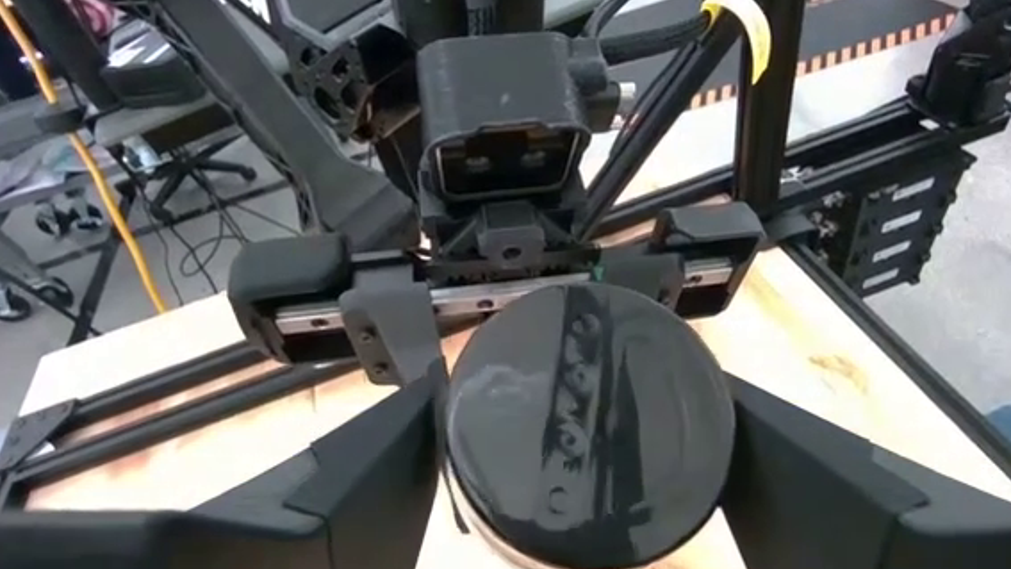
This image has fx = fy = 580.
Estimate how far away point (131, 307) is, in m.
2.180
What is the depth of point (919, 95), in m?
0.610
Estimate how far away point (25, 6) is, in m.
0.649
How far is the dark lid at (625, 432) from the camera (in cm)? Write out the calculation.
Real size ~ 4.3 cm
Edges: (446, 405), (731, 449)
Size in pixels = sqrt((731 - 446)**2 + (449 - 405)**2) = 288 px
Distance = focal length * real size / size in pixels = 580 * 4.3 / 288 = 8.7 cm
